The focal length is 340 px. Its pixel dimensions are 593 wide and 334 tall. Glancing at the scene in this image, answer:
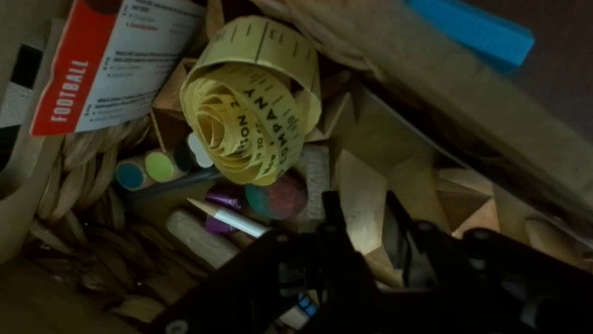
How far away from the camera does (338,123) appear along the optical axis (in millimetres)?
181

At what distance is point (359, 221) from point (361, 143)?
43mm

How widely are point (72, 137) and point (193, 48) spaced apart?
7.8 cm

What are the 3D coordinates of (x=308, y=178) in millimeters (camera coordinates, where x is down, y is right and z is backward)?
(5, 5, -190)

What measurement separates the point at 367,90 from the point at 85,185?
0.156 meters

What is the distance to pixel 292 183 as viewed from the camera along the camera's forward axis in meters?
0.193

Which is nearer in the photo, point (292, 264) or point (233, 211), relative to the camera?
point (292, 264)

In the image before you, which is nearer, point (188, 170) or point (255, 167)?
point (255, 167)

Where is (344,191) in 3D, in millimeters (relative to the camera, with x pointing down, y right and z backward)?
(12, 25, -183)

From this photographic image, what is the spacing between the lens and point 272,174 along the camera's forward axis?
0.162 metres

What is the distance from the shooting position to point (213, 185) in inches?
8.37

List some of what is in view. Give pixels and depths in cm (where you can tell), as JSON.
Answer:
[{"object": "pointed white stick", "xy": [238, 222], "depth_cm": 20.4}, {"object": "thin dark stick", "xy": [178, 182], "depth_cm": 21.0}, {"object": "coiled yellow measuring tape", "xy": [264, 115]}, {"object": "FOOTBALL card", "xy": [120, 70]}]

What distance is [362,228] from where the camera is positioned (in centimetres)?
18.4

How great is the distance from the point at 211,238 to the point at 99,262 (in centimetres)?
6.2

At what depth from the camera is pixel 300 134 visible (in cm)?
16.1

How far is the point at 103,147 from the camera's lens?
177 millimetres

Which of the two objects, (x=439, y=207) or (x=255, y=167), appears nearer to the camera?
(x=255, y=167)

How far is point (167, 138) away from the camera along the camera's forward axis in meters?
0.194
